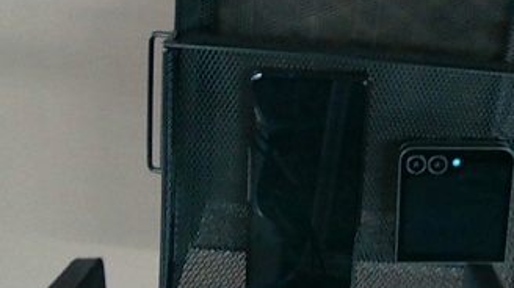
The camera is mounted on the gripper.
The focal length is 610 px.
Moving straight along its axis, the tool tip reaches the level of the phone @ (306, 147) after 19.9 cm.
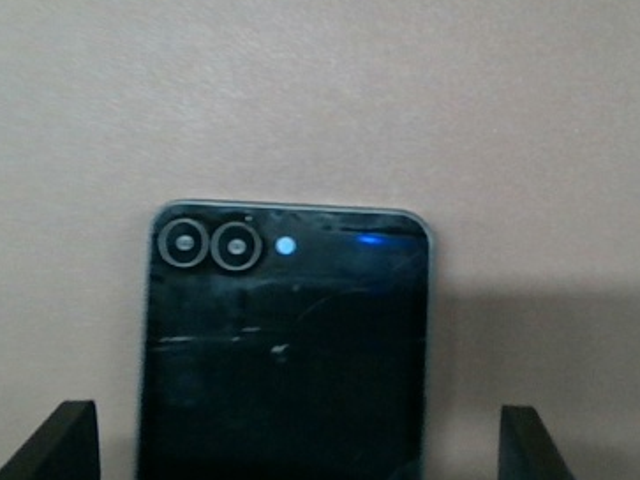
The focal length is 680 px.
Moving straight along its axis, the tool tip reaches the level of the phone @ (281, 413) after 0.7 cm.
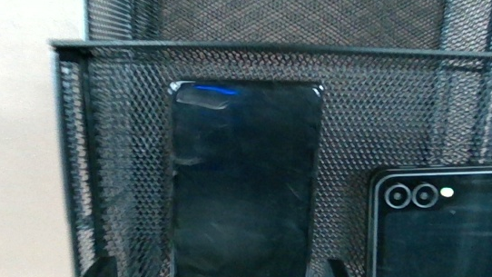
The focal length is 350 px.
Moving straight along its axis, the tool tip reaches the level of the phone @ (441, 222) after 1.0 cm.
